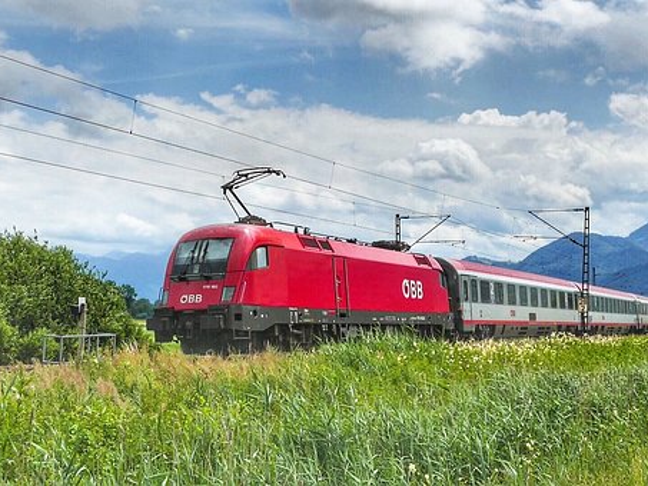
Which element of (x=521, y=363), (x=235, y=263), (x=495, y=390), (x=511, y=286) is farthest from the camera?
(x=511, y=286)

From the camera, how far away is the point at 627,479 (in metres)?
10.4

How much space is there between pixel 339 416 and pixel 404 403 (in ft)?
9.64

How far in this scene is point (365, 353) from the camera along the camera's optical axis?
60.2ft

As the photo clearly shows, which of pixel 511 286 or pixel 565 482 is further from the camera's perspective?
pixel 511 286

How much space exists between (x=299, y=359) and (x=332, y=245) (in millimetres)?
9821

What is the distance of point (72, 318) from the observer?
3250 cm

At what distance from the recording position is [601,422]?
1350 centimetres

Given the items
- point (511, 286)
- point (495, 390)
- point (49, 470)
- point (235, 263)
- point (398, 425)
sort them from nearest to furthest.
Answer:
point (49, 470), point (398, 425), point (495, 390), point (235, 263), point (511, 286)

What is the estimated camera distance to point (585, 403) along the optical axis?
561 inches

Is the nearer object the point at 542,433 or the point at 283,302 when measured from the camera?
the point at 542,433

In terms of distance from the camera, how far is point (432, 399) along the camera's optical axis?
14725 mm

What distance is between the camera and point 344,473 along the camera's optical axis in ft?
33.0

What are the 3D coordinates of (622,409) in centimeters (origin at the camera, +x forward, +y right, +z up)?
(1434, 506, -282)

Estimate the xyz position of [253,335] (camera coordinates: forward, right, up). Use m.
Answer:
(23.56, -1.92, -2.53)

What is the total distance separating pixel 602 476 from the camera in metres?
10.5

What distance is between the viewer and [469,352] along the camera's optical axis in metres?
20.5

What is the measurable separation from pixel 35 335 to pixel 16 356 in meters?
0.94

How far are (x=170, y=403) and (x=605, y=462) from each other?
21.0 feet

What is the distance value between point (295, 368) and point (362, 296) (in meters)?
12.0

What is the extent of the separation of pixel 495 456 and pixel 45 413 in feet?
20.1

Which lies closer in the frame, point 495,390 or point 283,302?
point 495,390

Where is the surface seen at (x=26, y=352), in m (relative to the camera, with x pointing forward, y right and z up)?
(29.49, -10.11, -3.72)
